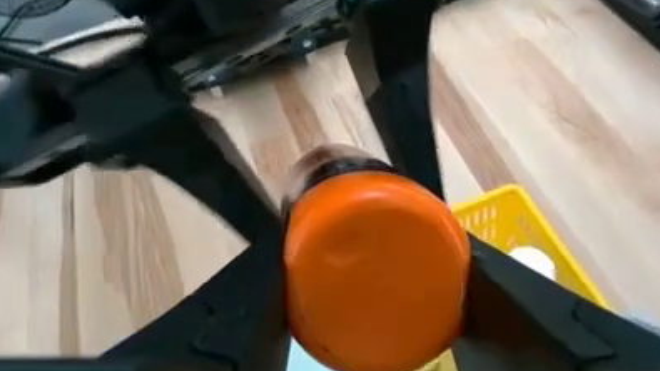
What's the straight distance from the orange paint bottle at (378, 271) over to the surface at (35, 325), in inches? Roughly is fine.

18 inches

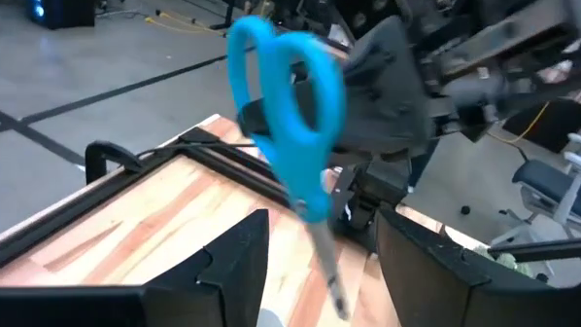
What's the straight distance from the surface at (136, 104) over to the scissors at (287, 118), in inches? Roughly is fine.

101 inches

